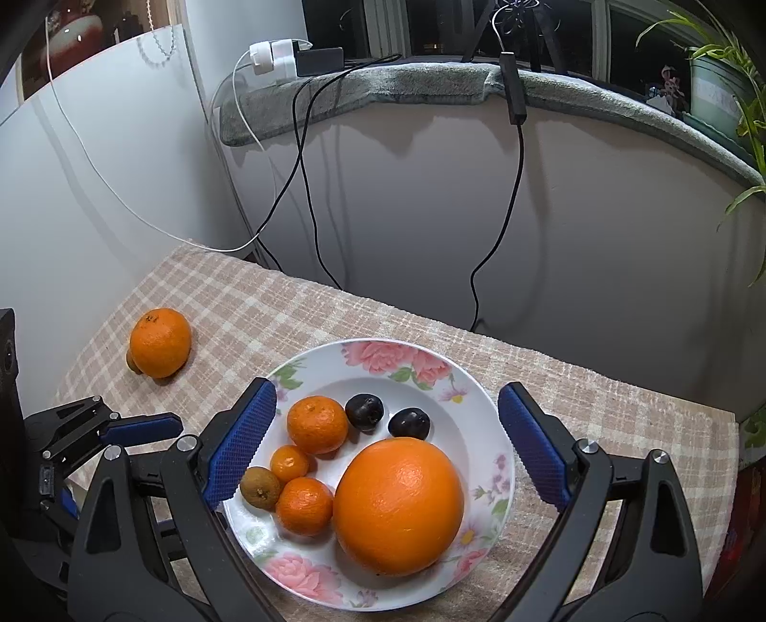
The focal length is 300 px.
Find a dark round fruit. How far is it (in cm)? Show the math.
Location: (411, 422)
Edge pixels: (390, 420), (430, 425)
Span in the image = sqrt((430 - 390)**2 + (425 - 420)**2) = 40 px
Actual span ~ 2.5 cm
Distance = focal length * actual span / span in the image = 300 * 2.5 / 40 = 18.8 cm
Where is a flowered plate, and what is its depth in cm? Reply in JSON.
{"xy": [405, 374], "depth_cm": 19.5}
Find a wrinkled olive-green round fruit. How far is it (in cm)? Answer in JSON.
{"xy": [259, 486], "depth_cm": 13.1}
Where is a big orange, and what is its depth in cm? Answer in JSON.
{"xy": [397, 508], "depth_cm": 10.2}
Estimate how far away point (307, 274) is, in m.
0.57
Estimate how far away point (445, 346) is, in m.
0.24
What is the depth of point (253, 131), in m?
0.36
